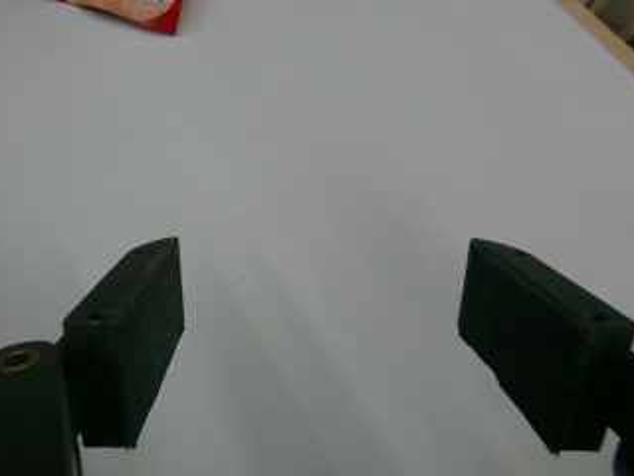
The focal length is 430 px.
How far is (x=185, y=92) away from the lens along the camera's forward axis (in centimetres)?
23.5

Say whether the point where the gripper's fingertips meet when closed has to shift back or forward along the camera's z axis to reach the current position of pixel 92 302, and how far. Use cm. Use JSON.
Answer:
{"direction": "back", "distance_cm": 4.5}

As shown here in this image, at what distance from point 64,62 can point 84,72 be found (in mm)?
12

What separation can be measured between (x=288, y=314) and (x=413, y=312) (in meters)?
0.062

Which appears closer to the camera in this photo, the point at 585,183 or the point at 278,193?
the point at 278,193

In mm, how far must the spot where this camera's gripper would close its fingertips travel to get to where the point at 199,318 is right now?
88

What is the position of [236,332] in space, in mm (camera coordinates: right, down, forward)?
(-34, 40, 182)

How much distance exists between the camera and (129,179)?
20.0cm

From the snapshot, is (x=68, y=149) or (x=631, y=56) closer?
(x=68, y=149)

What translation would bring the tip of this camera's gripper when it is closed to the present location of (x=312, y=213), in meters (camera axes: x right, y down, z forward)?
(-0.003, -0.019, 0.109)

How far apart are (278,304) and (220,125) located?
0.104 metres

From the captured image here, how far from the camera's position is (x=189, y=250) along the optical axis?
0.192m

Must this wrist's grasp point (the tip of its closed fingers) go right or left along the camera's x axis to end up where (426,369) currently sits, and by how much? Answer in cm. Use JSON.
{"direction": "right", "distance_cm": 4.9}

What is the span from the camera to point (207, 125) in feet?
0.750

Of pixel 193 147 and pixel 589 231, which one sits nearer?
pixel 193 147

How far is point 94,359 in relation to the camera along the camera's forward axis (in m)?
0.064

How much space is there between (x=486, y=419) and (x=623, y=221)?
0.178 metres

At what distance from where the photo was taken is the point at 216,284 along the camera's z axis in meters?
0.189

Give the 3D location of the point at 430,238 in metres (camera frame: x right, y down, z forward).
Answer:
(0.061, 0.001, 0.237)

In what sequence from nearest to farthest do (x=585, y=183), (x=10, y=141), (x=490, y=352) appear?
(x=490, y=352)
(x=10, y=141)
(x=585, y=183)

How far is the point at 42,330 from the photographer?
0.159 metres

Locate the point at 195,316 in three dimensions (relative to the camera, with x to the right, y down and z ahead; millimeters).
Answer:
(-52, 33, 180)

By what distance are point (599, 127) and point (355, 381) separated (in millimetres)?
282

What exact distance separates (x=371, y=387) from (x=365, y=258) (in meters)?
0.062

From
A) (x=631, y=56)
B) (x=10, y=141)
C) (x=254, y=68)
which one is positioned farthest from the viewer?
(x=631, y=56)

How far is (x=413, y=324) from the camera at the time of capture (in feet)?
0.687

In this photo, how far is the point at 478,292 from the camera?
96 mm
